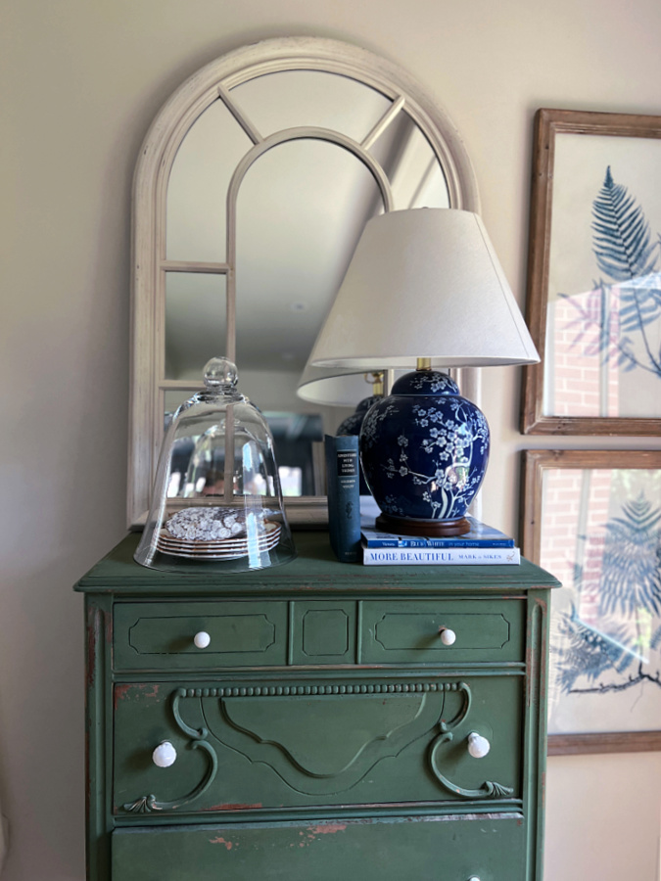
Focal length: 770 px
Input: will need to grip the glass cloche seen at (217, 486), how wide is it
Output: The glass cloche seen at (217, 486): about 23 cm.
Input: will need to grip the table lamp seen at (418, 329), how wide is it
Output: The table lamp seen at (418, 329): about 39 cm.
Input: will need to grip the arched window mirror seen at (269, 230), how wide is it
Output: The arched window mirror seen at (269, 230): about 82 cm.
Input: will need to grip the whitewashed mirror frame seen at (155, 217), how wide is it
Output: The whitewashed mirror frame seen at (155, 217): about 81 cm.
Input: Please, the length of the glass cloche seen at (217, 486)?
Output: I'd guess 38 cm.
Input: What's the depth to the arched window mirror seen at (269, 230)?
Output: I'd estimate 160 cm.
